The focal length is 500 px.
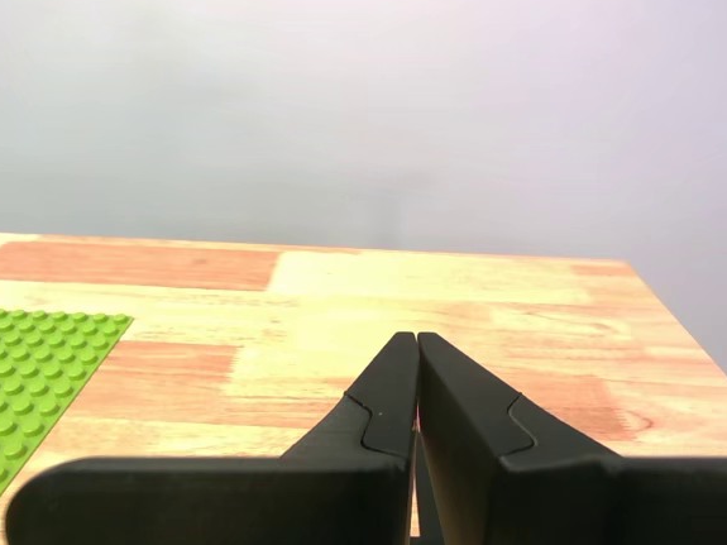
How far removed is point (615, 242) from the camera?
41.63 inches

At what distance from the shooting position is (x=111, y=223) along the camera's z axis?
1108 millimetres

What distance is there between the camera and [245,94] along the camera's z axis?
3.127 feet

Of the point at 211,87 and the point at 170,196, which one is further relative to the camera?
the point at 170,196

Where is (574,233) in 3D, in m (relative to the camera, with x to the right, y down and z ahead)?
(0.453, -0.084, 1.054)

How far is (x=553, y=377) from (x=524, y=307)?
0.090 metres

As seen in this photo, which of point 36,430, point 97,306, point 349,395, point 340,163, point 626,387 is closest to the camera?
point 349,395

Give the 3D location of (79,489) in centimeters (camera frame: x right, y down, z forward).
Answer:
(-2.0, 1.5, 3.5)

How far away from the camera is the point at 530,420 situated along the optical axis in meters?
0.067

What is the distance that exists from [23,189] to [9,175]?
3.6 cm

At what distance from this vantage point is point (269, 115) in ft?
3.185

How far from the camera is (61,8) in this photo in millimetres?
892

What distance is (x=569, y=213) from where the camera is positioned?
1.032 metres

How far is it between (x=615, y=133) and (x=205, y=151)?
811mm

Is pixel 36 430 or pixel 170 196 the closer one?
pixel 36 430

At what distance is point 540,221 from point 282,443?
2.888 feet

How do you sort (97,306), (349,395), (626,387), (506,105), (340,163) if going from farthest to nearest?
(340,163) → (506,105) → (97,306) → (626,387) → (349,395)

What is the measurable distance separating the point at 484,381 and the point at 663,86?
1041 mm

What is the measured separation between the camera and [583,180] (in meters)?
0.996

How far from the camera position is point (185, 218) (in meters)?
1.094

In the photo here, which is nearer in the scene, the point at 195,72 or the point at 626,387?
the point at 626,387

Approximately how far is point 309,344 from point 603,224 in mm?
869

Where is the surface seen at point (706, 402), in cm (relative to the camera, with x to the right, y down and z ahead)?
(23.8, 9.1, 33.9)
